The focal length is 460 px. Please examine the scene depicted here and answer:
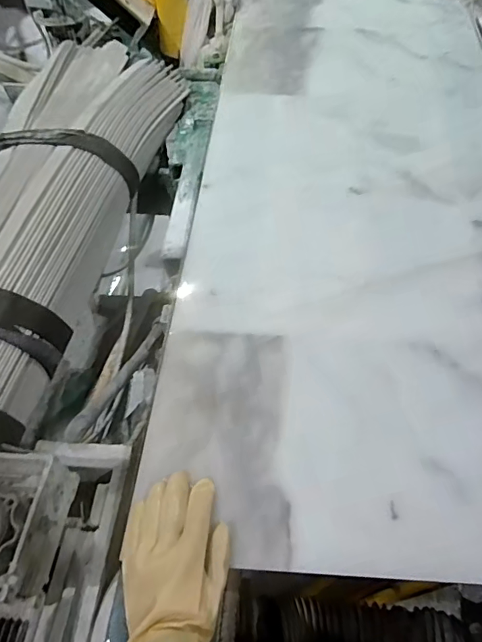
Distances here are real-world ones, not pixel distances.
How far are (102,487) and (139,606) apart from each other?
7.09 inches

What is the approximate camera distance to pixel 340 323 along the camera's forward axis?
662mm

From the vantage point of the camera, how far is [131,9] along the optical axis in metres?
1.151

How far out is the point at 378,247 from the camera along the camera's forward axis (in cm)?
74.6

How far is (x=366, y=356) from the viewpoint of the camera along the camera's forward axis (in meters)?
0.632

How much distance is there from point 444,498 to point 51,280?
28.77 inches

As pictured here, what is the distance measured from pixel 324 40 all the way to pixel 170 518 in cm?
111.7

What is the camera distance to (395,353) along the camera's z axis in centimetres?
63.0

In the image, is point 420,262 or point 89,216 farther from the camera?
point 89,216

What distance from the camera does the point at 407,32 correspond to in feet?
3.616

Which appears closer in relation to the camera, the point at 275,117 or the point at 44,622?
the point at 44,622

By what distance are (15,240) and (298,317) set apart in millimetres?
552

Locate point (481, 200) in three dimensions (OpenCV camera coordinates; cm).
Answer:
(44.1, -22.1, 80.7)

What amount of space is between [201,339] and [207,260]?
15.0cm

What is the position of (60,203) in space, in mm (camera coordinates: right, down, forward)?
(-341, -225, 911)

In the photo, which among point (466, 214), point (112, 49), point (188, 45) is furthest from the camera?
point (188, 45)

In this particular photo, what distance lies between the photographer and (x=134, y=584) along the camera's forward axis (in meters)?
0.488

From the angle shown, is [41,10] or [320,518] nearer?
[320,518]

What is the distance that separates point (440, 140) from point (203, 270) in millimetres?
541

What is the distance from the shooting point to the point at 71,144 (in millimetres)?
987

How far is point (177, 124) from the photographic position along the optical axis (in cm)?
109.4

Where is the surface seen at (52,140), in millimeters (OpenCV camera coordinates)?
(-376, -368, 967)

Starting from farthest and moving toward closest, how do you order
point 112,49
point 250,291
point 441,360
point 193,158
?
point 112,49 > point 193,158 > point 250,291 > point 441,360
